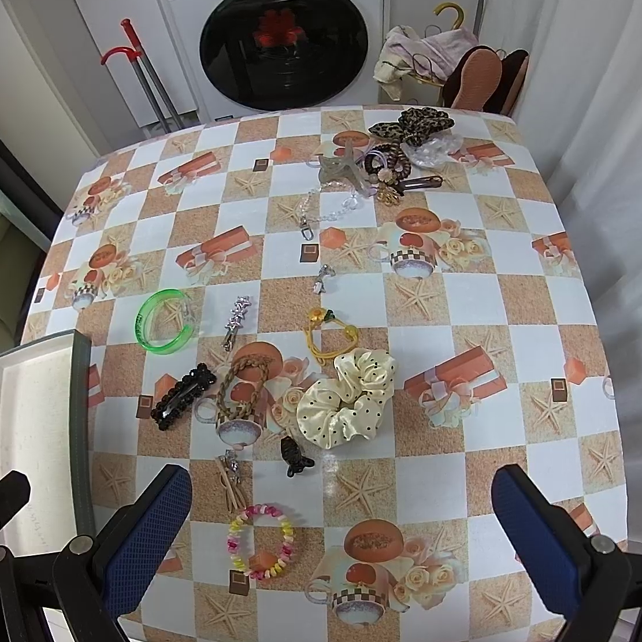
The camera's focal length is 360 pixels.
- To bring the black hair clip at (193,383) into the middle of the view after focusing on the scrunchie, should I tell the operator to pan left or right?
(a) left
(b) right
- (a)
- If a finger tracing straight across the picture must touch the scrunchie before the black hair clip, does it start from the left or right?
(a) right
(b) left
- (a)
